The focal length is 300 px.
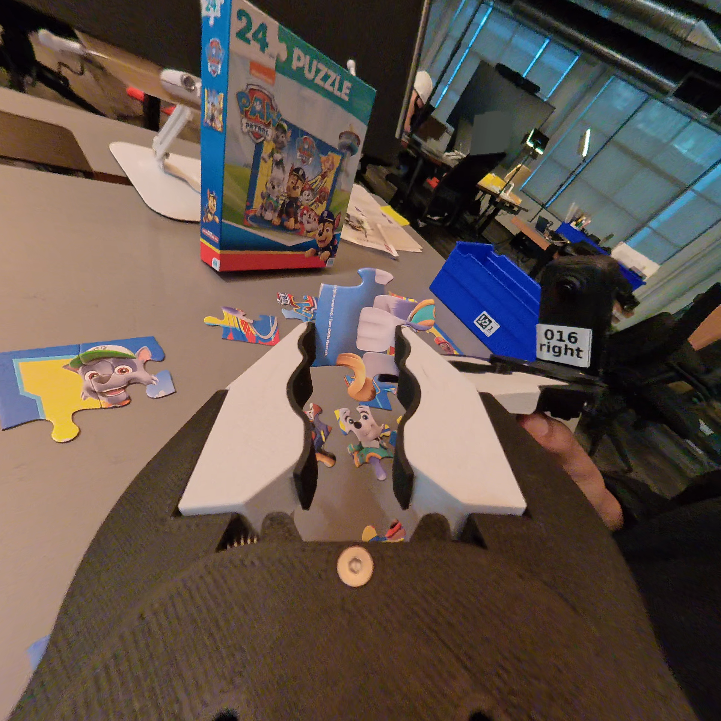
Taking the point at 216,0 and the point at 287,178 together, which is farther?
the point at 287,178

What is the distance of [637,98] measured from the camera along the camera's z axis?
15.255 feet

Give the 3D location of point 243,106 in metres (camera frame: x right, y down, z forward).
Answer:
(-0.101, -0.219, 0.261)

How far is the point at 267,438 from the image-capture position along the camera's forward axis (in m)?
0.078

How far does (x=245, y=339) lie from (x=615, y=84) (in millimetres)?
7412

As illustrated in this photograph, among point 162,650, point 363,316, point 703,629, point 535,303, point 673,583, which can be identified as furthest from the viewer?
point 535,303

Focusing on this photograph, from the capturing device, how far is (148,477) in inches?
2.70

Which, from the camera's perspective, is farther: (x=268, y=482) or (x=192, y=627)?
(x=268, y=482)

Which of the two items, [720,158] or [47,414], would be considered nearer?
[47,414]

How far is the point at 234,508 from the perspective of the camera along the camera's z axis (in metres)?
0.062

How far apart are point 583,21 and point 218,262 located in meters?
6.743

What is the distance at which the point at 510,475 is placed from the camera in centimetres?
6.9

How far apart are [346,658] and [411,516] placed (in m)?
0.247

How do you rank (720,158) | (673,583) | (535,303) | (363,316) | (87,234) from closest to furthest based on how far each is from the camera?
(363,316)
(673,583)
(87,234)
(535,303)
(720,158)

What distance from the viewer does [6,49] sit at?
4.246 feet

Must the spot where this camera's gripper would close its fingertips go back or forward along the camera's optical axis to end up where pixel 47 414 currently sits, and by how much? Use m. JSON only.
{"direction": "forward", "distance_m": 0.033}

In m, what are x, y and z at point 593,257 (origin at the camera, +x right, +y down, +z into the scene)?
(0.164, -0.072, 0.212)

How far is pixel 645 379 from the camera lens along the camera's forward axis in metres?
1.706

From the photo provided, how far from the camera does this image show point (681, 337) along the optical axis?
174.5 cm

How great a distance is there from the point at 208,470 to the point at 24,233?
1.111ft

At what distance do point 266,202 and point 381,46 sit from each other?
0.281 metres

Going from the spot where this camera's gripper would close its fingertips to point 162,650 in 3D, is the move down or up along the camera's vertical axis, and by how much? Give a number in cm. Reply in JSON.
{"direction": "down", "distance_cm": 5.4}

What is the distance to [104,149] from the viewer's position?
386mm

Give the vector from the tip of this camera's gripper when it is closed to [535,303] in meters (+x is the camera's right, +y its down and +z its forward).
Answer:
(0.384, -0.109, 0.510)

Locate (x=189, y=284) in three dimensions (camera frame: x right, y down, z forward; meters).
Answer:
(-0.175, -0.078, 0.310)

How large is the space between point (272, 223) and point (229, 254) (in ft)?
0.202

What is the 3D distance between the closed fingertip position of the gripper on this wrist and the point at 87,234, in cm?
31.0
